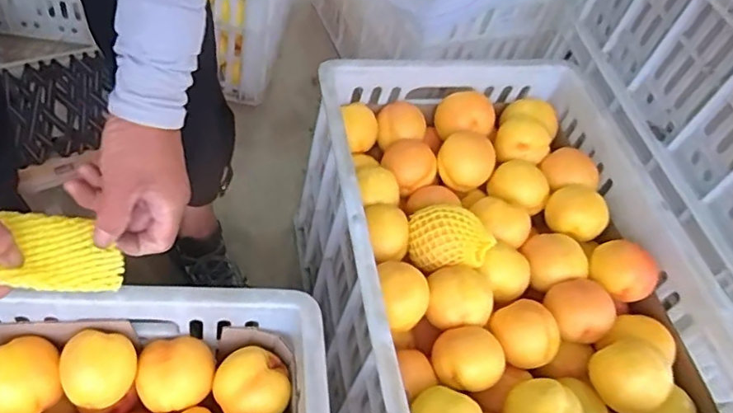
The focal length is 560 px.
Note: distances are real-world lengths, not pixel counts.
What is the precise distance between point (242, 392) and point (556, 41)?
745 millimetres

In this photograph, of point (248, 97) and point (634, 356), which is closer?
point (634, 356)

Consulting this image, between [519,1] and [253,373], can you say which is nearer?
[253,373]

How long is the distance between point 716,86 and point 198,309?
579mm

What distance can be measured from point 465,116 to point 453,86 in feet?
0.16

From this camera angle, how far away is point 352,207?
0.58 m

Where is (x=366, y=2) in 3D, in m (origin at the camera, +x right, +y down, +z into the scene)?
(-0.009, -0.368, 1.065)

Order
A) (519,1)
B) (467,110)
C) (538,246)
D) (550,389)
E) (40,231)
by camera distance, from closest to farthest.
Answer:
(40,231) < (550,389) < (538,246) < (467,110) < (519,1)

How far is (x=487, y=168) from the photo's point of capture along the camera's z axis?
0.71 metres

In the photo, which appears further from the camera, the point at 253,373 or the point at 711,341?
the point at 711,341

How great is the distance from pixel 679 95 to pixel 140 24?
61.9 centimetres

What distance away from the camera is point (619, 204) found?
0.70m

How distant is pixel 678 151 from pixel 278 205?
1.824 ft

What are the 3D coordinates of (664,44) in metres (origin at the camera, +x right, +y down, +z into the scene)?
(0.336, -0.185, 0.742)

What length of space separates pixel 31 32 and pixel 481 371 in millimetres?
1062

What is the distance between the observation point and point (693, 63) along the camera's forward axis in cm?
70.0

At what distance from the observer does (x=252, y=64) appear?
100.5 centimetres

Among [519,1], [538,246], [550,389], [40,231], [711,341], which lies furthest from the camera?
[519,1]

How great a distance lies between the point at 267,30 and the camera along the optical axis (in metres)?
0.98

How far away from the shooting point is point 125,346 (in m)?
0.46

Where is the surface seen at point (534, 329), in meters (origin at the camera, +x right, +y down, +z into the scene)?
(0.156, 0.119, 0.566)

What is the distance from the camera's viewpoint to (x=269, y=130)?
1.06 m

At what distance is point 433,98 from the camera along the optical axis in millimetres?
773
